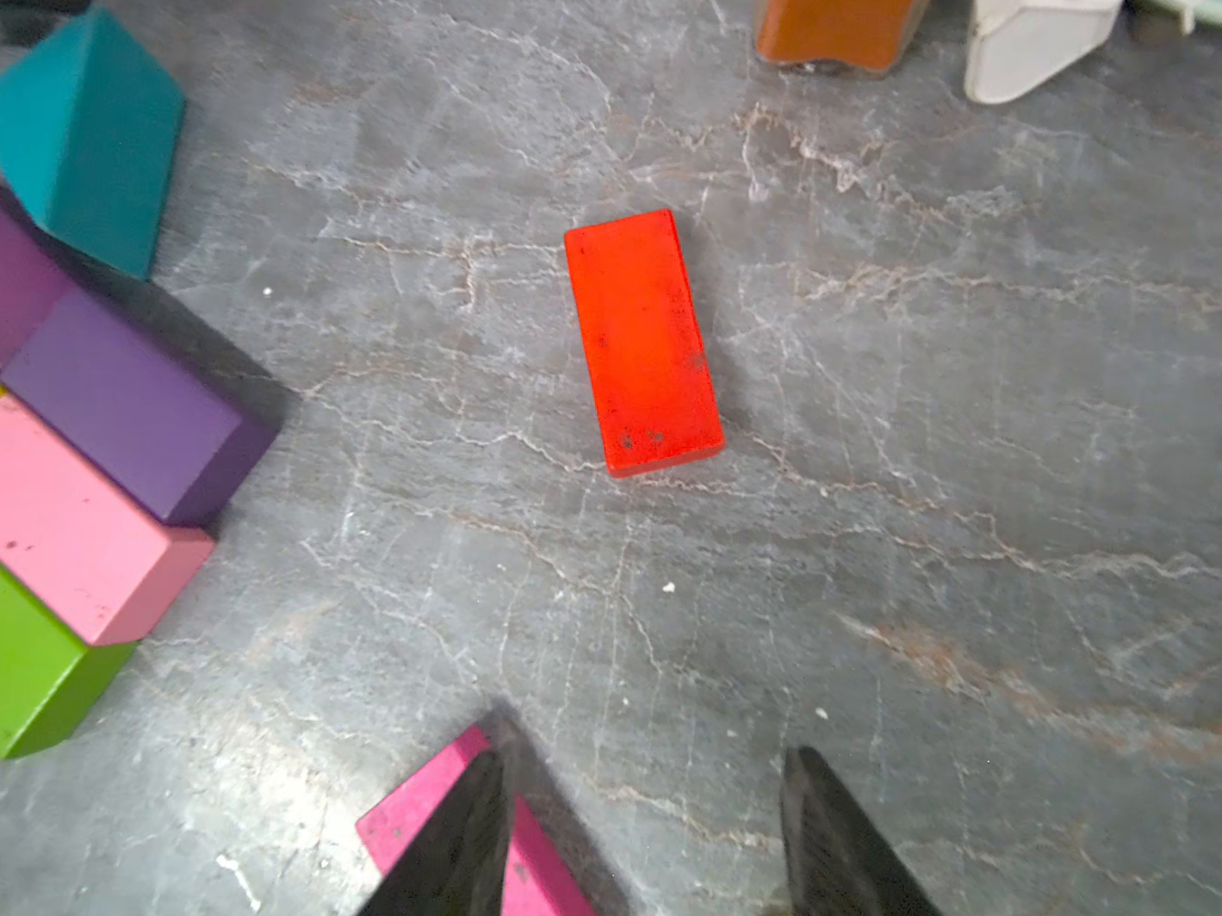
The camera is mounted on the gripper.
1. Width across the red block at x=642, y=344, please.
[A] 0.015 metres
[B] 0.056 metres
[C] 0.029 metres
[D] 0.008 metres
C
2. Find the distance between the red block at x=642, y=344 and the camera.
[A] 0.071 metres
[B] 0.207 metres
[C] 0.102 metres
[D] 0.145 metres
D
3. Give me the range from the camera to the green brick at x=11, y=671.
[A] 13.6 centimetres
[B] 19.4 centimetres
A
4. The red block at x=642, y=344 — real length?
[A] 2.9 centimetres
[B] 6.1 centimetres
B
